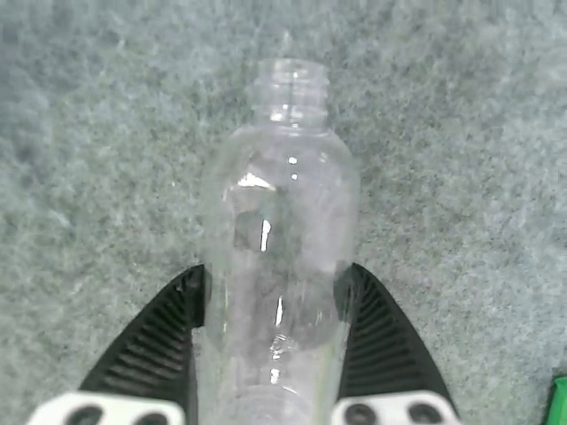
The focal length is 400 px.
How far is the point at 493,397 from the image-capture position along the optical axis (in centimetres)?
16.7

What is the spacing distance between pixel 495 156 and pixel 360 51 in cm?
6.1

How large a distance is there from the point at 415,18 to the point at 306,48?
1.41 inches

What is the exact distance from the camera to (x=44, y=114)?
11.2cm

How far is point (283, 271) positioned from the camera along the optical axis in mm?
128

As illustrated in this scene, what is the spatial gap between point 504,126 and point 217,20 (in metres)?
0.101

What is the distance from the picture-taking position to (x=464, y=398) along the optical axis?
163 millimetres

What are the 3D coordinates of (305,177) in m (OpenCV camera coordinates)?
(0.004, -0.011, 0.122)

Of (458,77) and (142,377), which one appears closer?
(142,377)

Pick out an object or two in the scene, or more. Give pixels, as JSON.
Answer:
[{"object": "clear bottle", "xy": [275, 230]}]

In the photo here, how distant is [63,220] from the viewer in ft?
0.391

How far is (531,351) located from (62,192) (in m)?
0.183

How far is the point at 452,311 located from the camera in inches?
6.02

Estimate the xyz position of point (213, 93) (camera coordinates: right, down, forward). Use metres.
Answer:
(-0.023, -0.036, 0.119)

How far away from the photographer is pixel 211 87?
0.118 meters

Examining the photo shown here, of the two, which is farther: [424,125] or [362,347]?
[424,125]

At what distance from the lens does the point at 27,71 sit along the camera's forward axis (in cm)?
10.9

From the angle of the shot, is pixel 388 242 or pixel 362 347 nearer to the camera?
pixel 362 347
